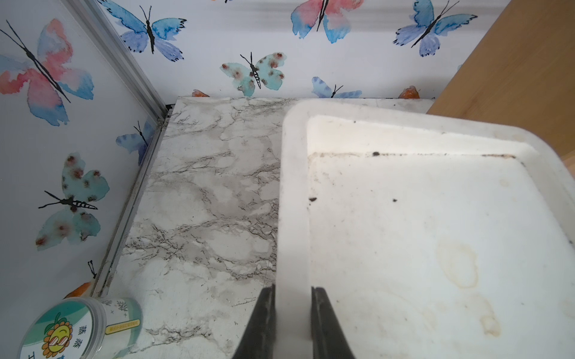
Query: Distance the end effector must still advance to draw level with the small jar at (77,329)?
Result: Something like 73 mm.
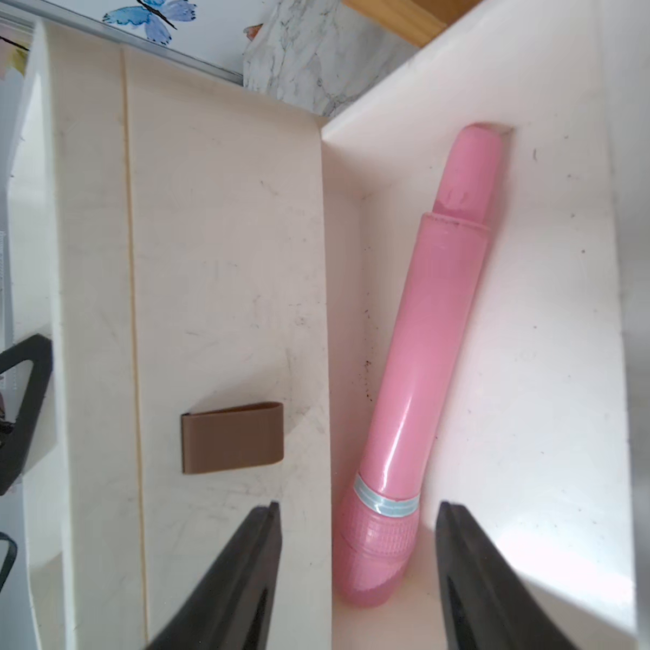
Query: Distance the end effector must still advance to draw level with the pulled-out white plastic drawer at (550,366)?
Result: Something like 73 mm.
